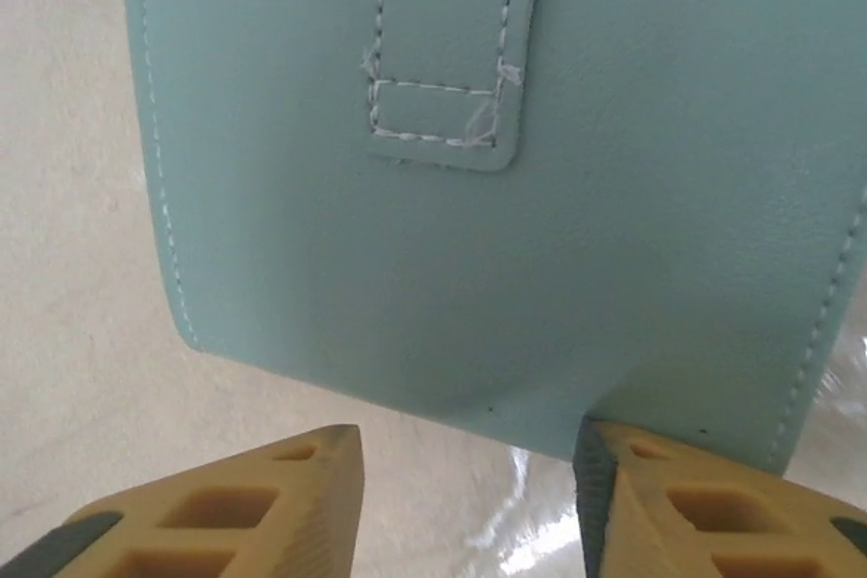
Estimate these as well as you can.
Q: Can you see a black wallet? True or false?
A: False.
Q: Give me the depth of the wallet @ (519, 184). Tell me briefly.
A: It's about 0.07 metres away.
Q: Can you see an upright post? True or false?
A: False.
